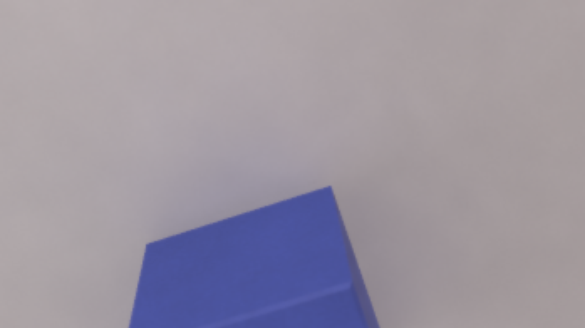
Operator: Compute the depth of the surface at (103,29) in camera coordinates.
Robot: 0.15 m
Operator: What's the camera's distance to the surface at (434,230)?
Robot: 0.17 m
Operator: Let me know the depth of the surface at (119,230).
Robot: 0.16 m
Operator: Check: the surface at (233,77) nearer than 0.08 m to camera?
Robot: no
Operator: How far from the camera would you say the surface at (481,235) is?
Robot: 0.17 m
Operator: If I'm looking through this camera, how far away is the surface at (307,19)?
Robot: 0.15 m
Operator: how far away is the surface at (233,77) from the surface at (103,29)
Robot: 0.02 m
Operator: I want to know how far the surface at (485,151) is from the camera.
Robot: 0.16 m
